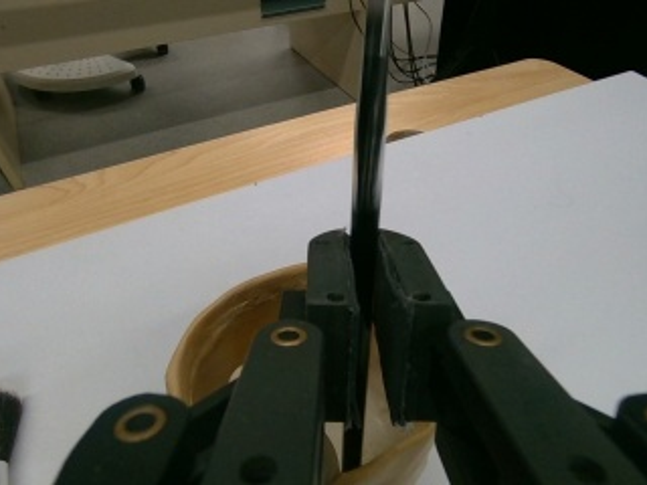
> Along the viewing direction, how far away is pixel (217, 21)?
roughly 123.5 cm
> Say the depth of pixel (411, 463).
roughly 9.2 cm
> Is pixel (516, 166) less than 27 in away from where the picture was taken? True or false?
true
